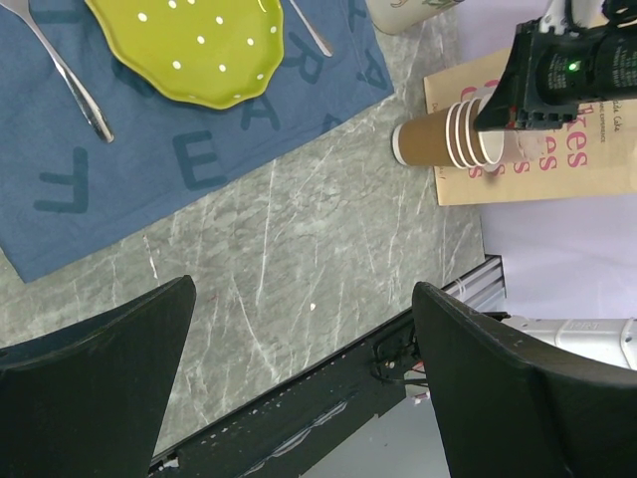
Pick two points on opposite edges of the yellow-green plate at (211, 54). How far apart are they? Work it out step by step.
Real span ≈ 17.3 cm
Edge pixels: (113, 54), (283, 54)
Apparent span = 283 − 113 = 170 px
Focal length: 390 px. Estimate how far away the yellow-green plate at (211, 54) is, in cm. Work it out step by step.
Depth = focal length × real span ÷ apparent span = 390 × 17.3 ÷ 170 = 39.7 cm
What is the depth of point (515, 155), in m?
0.55
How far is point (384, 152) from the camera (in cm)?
57.0
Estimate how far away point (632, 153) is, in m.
0.45
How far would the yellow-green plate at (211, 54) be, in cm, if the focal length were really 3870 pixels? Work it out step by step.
Depth = focal length × real span ÷ apparent span = 3870 × 17.3 ÷ 170 = 393.8 cm
